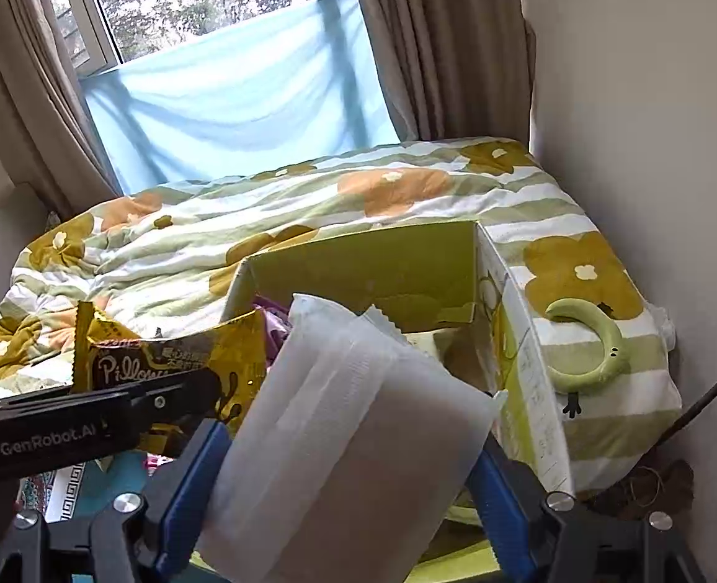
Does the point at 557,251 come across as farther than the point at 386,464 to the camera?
Yes

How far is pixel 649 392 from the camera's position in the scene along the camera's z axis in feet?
1.60

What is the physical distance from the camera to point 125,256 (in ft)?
3.40

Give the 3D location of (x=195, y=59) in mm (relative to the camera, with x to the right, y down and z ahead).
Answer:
(-622, -937, 1200)

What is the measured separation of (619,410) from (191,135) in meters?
1.68

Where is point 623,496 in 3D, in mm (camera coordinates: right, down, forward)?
(518, 373, 516)

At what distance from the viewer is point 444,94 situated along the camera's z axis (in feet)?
4.08

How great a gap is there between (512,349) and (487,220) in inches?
25.12

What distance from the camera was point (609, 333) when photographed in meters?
0.55

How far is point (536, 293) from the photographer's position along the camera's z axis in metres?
0.68

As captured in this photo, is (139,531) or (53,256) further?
(53,256)

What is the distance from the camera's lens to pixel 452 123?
1.33m

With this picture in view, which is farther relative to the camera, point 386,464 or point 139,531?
point 386,464

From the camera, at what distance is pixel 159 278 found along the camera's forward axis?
97.0cm

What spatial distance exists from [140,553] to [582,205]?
1251mm

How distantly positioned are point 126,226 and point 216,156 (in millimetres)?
526

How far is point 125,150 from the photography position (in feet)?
4.57
